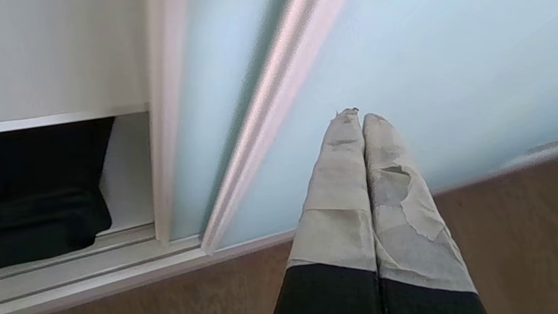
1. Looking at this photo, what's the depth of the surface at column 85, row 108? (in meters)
0.445 m
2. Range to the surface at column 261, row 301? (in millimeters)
969 mm
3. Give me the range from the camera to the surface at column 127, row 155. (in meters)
0.941 m
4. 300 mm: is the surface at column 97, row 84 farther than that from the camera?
yes
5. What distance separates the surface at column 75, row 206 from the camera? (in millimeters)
750 mm
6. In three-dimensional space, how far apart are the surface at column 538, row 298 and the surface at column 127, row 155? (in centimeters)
114.6 cm
